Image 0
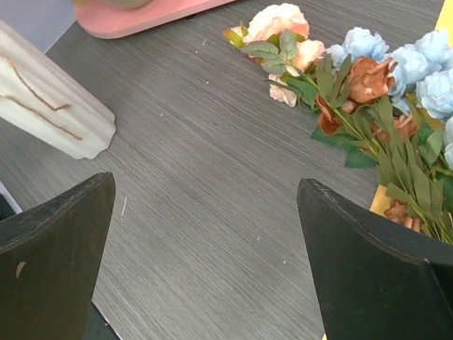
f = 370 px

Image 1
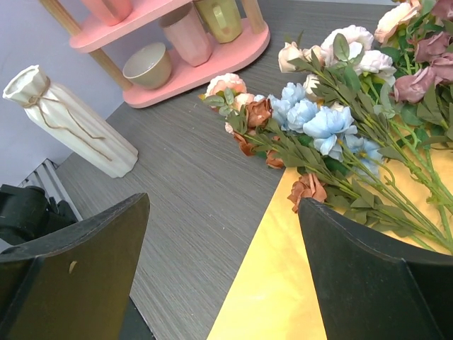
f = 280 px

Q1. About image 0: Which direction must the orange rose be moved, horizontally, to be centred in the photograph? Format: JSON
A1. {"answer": "left"}

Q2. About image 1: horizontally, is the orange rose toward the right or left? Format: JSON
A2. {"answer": "right"}

